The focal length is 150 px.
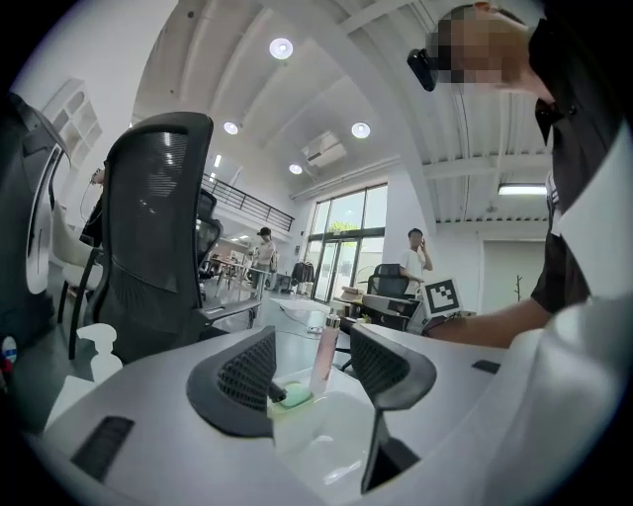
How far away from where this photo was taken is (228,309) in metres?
0.308

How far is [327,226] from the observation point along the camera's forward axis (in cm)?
582.3

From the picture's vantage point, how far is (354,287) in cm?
429.3

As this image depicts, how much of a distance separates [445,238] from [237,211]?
645.8 centimetres

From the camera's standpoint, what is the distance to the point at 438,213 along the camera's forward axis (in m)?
2.521

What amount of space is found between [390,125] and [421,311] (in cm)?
172.4

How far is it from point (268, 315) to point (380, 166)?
5069 millimetres

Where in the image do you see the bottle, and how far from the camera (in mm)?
[323,355], 329 mm

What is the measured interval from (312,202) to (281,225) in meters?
1.736

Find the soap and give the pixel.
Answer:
(292,397)

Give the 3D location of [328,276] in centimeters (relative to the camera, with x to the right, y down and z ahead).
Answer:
(58.6, 81.2, 515.1)

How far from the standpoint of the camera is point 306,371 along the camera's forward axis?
0.385m

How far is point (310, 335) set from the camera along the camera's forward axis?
201.4 centimetres

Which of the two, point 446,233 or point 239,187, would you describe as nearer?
point 446,233

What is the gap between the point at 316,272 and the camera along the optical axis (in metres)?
5.610

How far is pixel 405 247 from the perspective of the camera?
3.303 meters

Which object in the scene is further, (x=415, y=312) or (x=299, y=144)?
(x=299, y=144)

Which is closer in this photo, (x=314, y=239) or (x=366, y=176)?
(x=366, y=176)

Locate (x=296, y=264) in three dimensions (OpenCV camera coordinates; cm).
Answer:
(-60.7, 43.2, 565.8)
